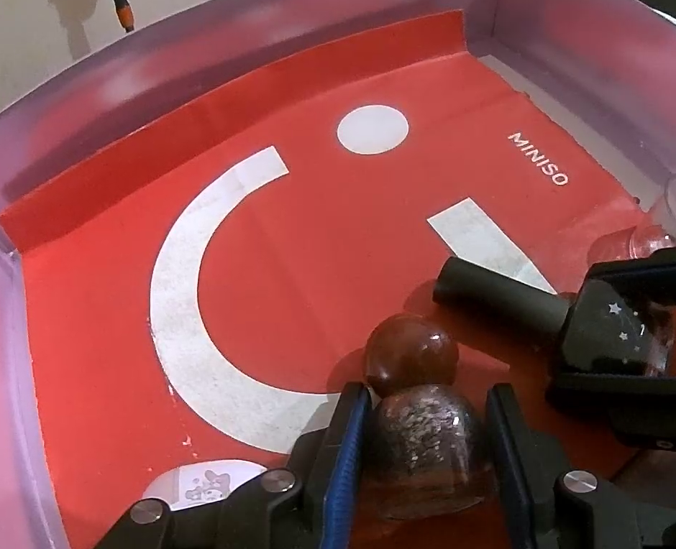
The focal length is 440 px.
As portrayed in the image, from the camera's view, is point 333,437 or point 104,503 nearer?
point 333,437

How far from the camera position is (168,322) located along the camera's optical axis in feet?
0.500

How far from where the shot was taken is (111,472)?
124 millimetres

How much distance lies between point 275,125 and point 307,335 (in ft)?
0.349

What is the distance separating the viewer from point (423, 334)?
11.4 cm

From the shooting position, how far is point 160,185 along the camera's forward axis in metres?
0.188

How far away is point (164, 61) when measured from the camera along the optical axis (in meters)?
0.167

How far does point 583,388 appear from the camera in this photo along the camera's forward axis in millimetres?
101

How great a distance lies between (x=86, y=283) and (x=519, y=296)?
167mm

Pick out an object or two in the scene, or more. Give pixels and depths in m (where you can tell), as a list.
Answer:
- black nail-polish bottle [610, 332]: 0.108 m
- brown round ball [410, 353]: 0.111 m
- clear glitter-filled dome bottle [430, 451]

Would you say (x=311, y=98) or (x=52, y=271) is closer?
(x=52, y=271)

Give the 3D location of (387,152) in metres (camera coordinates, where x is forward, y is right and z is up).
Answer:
(0.184, 0.020, 0.052)

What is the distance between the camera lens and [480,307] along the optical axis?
12.9 centimetres

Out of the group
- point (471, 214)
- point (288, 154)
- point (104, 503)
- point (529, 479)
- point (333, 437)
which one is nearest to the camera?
point (529, 479)

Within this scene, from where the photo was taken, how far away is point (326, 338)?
5.60 inches

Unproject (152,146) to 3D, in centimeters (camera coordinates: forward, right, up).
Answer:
(18.1, -8.5, 5.6)

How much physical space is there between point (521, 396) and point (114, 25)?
1.175 metres

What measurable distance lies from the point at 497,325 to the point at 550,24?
17.3 cm
